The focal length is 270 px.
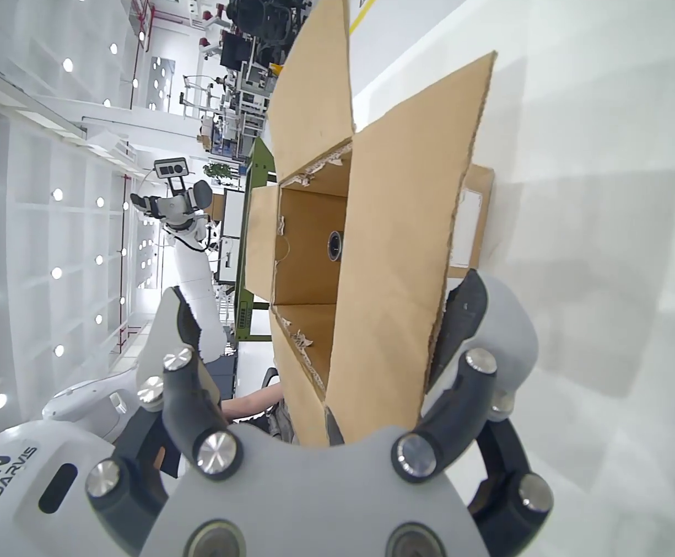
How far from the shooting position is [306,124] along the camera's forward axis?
28.0cm

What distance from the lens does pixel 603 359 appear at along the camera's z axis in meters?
0.179

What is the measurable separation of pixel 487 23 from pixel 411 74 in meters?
0.135

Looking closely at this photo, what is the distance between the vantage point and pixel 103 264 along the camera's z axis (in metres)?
5.735

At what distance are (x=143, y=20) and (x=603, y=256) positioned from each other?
28.829 feet

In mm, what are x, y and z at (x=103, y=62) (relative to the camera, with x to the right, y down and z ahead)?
(-4736, -4404, 4528)

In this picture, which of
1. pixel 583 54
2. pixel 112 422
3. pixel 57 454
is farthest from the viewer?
pixel 112 422

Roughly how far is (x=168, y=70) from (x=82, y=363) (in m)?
6.807

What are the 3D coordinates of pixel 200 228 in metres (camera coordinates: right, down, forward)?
(-0.334, -0.119, 0.609)

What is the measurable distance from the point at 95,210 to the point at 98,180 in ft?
2.403

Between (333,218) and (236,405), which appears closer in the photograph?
(333,218)

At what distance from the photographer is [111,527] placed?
0.164ft

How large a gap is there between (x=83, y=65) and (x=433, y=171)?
7251 mm

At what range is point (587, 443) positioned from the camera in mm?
183

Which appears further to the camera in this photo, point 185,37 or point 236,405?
point 185,37

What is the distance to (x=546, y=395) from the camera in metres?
0.213

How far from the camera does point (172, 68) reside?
213.24 inches

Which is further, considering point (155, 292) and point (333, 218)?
point (155, 292)

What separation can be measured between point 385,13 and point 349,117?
2.111 m

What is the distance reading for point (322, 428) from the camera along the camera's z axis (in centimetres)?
24.9

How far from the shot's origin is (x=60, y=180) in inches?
168.77

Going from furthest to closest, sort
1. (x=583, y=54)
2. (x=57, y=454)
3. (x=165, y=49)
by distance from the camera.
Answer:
1. (x=165, y=49)
2. (x=57, y=454)
3. (x=583, y=54)

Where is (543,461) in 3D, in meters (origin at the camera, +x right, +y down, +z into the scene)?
(0.173, 0.154, 0.210)
